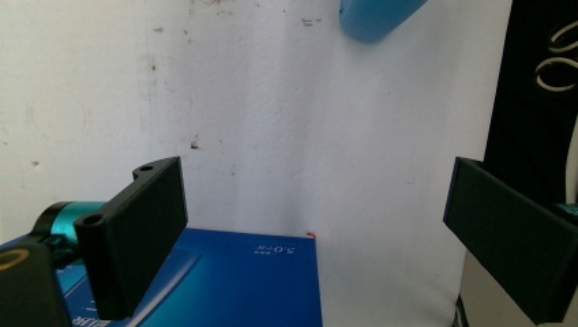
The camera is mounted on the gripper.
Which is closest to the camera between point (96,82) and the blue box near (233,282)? blue box near (233,282)
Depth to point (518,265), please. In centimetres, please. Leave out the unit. 7.3
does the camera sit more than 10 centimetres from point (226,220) Yes
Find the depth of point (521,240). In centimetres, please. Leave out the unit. 7.2
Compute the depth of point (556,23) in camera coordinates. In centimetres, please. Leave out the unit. 32.4
